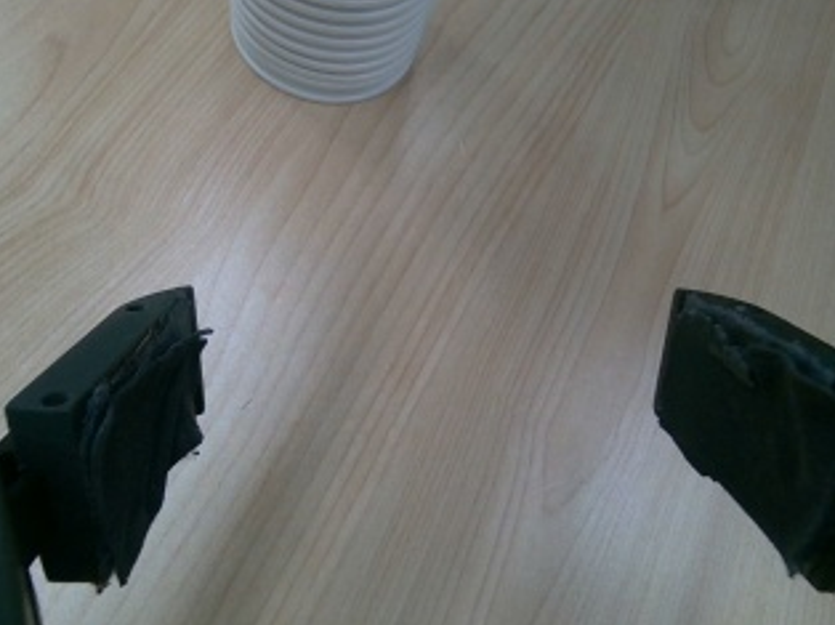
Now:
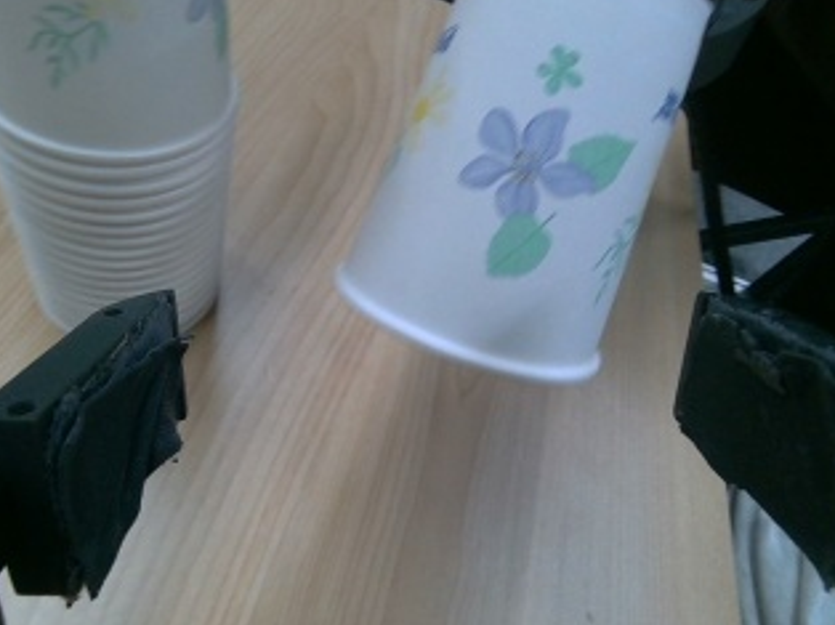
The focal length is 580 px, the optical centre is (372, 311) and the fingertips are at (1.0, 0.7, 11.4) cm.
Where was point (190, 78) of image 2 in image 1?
out of view
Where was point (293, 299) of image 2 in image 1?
[492, 77]
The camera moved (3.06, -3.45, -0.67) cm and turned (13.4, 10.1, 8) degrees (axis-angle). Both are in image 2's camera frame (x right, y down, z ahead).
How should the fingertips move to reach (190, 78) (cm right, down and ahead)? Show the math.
Same point in image 1: out of view, so can't triangulate
Estimated depth: about 15.0 cm
Right of the camera = (x - centre x) * depth / focal length = (190 - 372) * 15.0 / 580 = -4.7 cm
Down from the camera = (y - centre y) * depth / focal length = (78 - 311) * 15.0 / 580 = -6.0 cm
From the fingertips = (right, down, depth) - fingertips = (-4.7, -6.0, 15.0) - (1.0, 0.7, 11.4) = (-5.7, -6.7, 3.6) cm
If I closed now, would that point be between the fingertips? no
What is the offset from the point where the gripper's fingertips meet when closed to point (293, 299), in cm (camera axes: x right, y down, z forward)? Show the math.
Same point in image 1: (492, 77)
Lens distortion: small
Without the rotation = (492, 77) rotated by (-13.4, -10.1, -8) degrees = (362, 220)
Parallax in y = 220 - 299 = -79 px
Pixels from centre = 220 - 311 = -91 px
Depth = (focal length * move down - pixels from centre * move ahead) / parallax = (580 * (-3.45) - (-91) * (-0.67)) / (-79) = (-2001 - 60.97) / (-79) = -2061.97 / (-79) = 26.1 cm
Right of the camera = (x - centre x) * depth / focal length = (293 - 372) * 26.1 / 580 = -3.6 cm
Down from the camera = (y - centre y) * depth / focal length = (299 - 311) * 26.1 / 580 = -0.5 cm
From the fingertips = (right, down, depth) - fingertips = (-3.6, -0.5, 26.1) - (1.0, 0.7, 11.4) = (-4.6, -1.2, 14.7) cm
If I closed now, would that point be between the fingertips? no
